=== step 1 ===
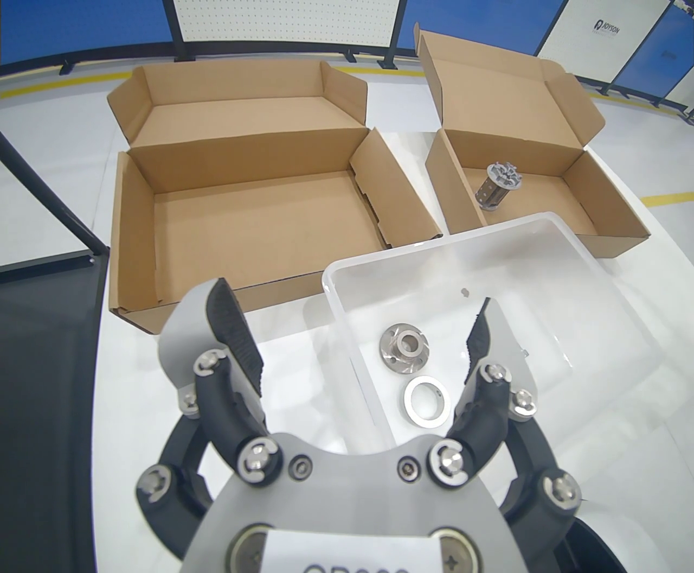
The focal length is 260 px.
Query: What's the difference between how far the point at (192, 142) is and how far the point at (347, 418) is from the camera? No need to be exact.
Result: 2 inches
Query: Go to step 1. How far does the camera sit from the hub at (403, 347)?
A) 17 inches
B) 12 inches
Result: B
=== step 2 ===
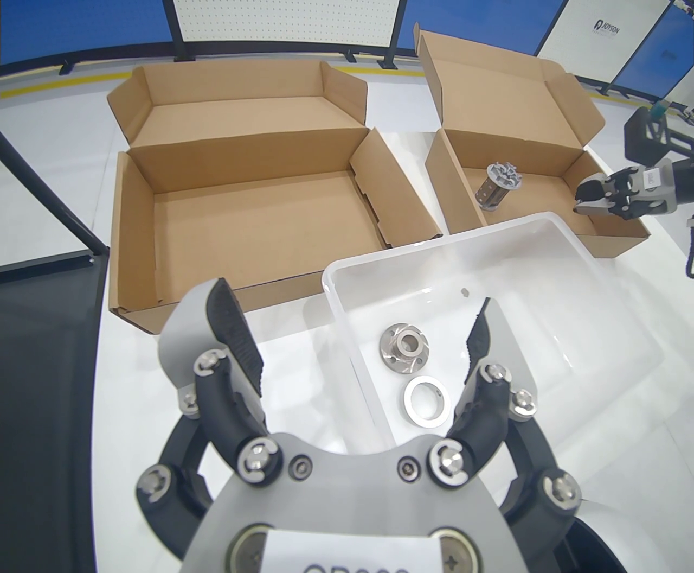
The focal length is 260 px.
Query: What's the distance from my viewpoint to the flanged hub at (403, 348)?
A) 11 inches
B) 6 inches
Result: A
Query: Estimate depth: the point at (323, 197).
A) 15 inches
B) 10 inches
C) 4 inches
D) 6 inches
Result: A
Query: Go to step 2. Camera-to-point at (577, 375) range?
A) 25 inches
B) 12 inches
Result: B
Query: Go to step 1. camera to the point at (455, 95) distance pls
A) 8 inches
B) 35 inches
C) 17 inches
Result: C
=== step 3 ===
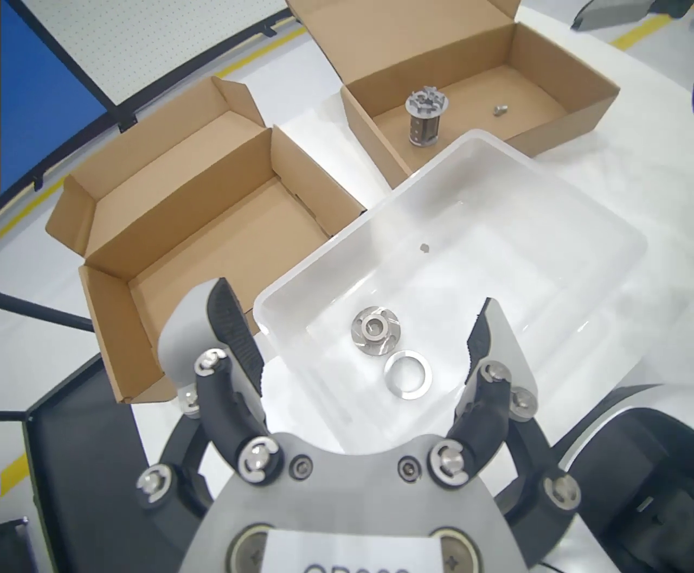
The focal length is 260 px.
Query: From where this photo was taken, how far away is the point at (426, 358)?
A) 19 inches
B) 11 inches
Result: B
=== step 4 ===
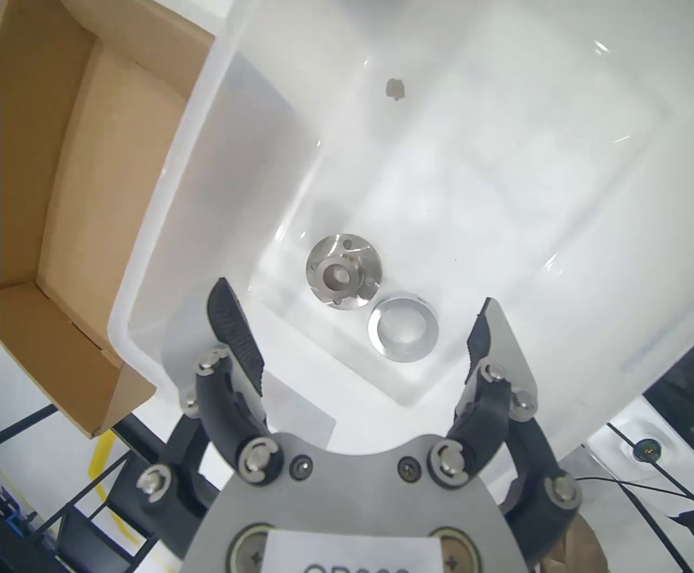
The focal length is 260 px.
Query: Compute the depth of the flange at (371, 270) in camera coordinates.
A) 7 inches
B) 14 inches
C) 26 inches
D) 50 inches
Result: A
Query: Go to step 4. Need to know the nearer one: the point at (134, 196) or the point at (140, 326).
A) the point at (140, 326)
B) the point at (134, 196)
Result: A
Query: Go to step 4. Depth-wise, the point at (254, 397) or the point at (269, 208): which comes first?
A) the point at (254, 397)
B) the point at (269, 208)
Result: A
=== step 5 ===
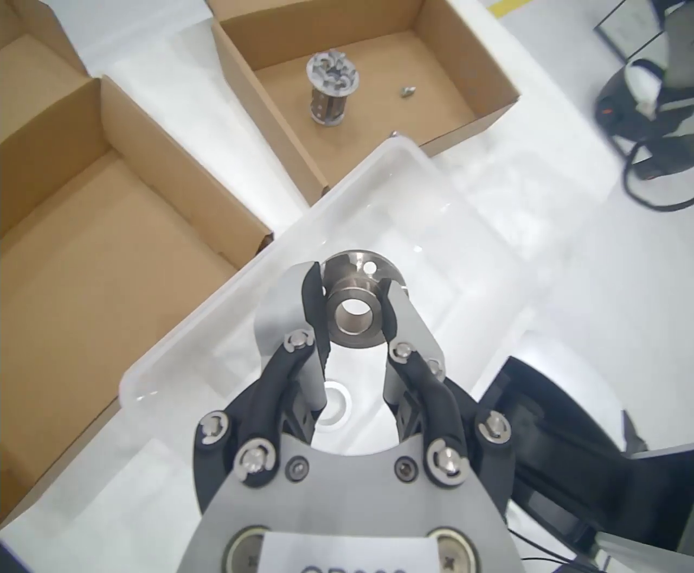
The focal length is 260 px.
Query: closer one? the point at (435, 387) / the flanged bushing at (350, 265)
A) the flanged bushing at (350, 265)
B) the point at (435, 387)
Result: B
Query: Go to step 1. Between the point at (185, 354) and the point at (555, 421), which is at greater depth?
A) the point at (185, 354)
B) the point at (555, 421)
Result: B
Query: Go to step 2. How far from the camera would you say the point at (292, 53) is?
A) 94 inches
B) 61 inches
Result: B
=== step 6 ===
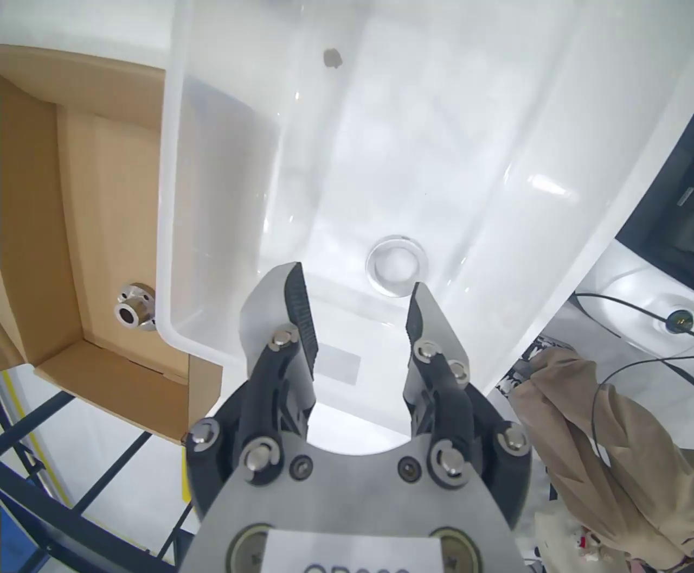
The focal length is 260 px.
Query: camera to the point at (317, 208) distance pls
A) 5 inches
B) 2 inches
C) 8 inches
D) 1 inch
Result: C
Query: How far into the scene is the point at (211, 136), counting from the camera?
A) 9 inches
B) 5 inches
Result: B
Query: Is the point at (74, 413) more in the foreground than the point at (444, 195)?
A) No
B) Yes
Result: A
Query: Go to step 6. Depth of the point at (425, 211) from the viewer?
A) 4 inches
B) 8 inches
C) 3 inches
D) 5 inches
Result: B
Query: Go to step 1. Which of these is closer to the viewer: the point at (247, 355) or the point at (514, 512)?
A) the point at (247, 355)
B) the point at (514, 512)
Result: B
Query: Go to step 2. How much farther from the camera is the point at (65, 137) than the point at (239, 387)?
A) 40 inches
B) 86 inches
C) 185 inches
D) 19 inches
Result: A
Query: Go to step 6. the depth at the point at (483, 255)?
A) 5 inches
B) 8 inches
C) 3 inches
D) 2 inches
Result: B
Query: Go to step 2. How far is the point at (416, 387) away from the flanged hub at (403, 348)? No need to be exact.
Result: 2 inches
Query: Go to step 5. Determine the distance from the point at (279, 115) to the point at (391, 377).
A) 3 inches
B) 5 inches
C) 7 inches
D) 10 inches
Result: D
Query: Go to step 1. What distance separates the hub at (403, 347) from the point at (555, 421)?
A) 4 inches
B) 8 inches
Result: B
